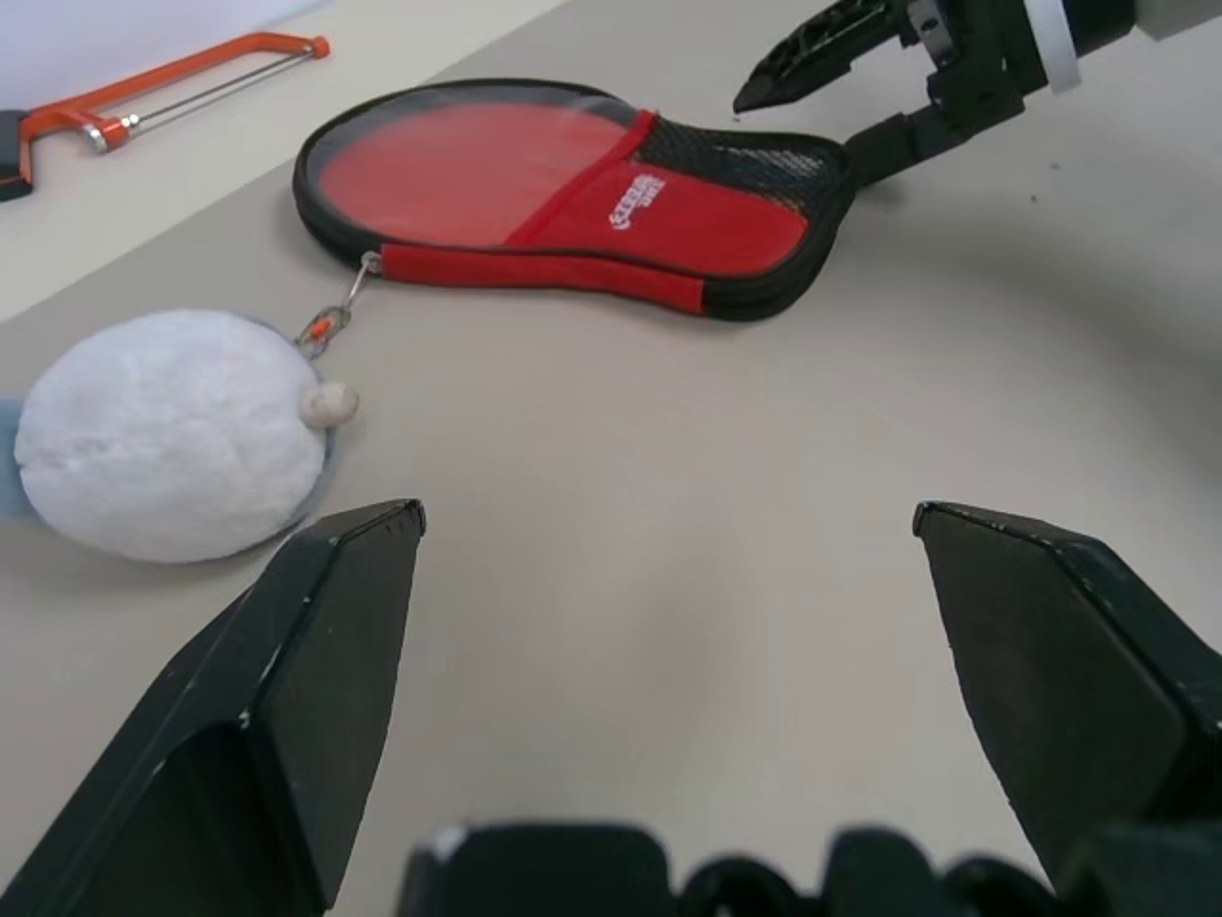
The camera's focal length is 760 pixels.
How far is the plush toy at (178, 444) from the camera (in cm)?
22.4
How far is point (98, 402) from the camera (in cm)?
20.4
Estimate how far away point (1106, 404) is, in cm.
26.7
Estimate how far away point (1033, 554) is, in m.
0.08
